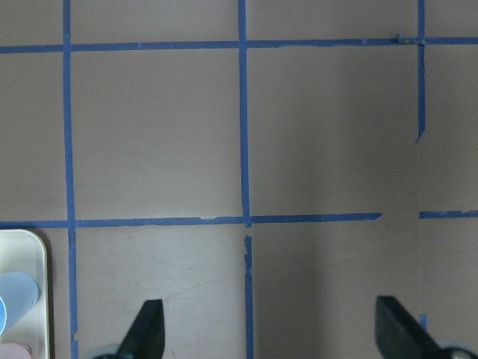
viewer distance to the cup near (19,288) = 431 mm
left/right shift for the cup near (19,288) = left: 292 mm
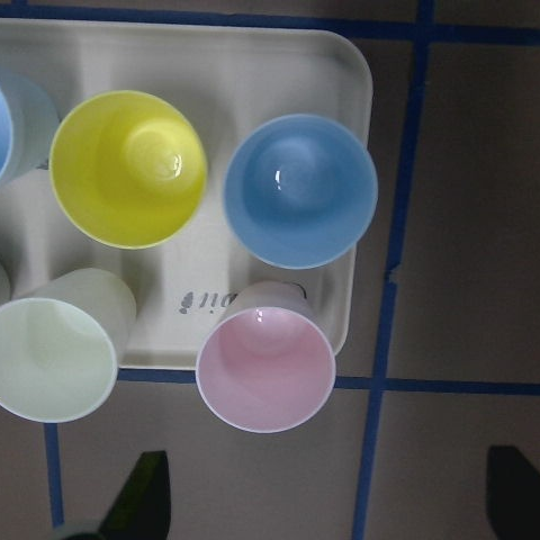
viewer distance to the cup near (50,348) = 336 mm
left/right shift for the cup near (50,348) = left: 165 mm
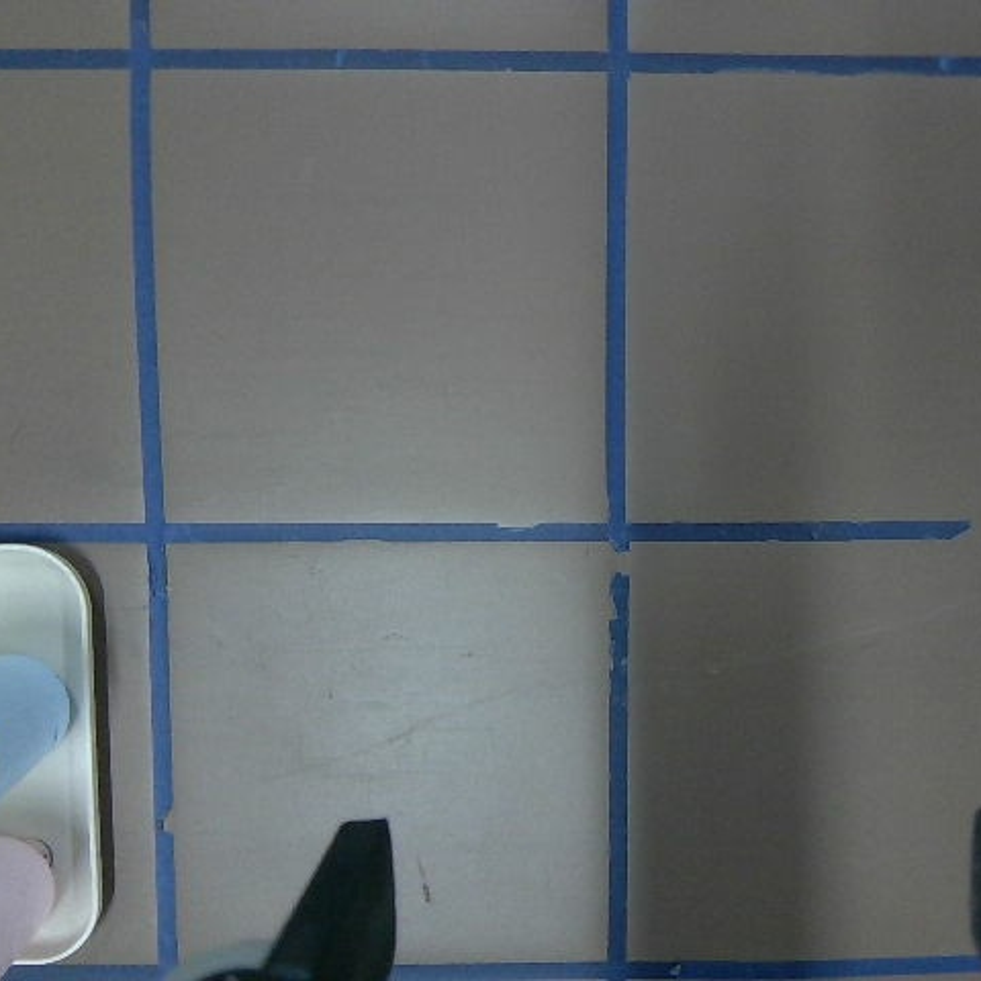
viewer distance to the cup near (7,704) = 438 mm
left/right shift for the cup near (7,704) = left: 291 mm
